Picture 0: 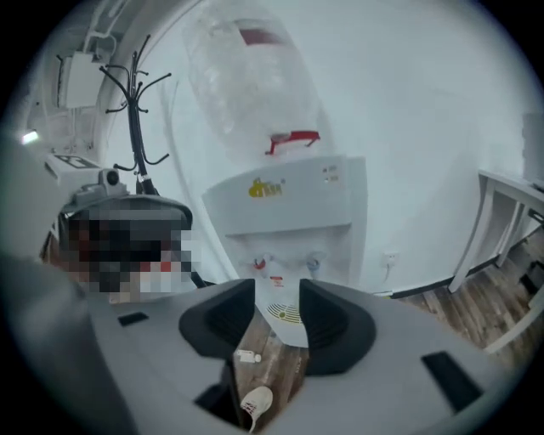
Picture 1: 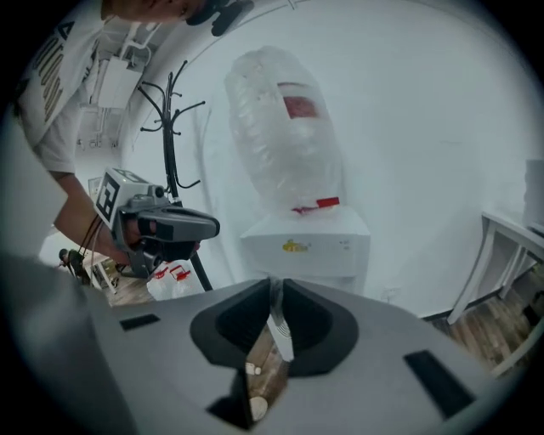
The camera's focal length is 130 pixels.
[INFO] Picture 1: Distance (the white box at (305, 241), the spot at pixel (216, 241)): 70 centimeters
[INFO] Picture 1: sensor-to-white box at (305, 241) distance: 26 centimeters
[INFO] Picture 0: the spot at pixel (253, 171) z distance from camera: 19 centimeters
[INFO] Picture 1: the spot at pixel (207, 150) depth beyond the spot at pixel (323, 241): 42 centimeters
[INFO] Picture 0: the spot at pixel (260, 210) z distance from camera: 22 centimeters
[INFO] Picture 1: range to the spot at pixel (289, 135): 25 centimeters
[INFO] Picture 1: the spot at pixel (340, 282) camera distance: 26 centimeters
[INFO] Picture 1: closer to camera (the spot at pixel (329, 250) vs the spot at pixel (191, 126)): The spot at pixel (329, 250)
